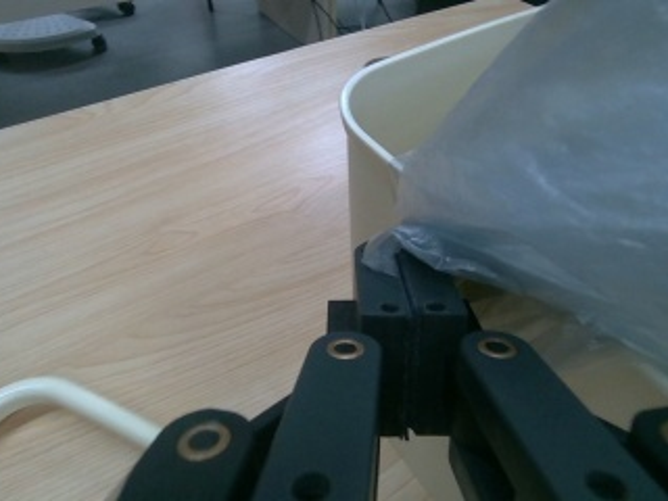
In this image, the depth of the surface at [151, 220] is roughly 11.3 inches.
The surface at [330, 117] has a depth from the camera of 14.4 inches.
The estimated depth of the surface at [433, 347] from the camera is 3.1 inches.
Going straight from the surface at [76, 270] to the surface at [433, 347] covers 9.6 inches.
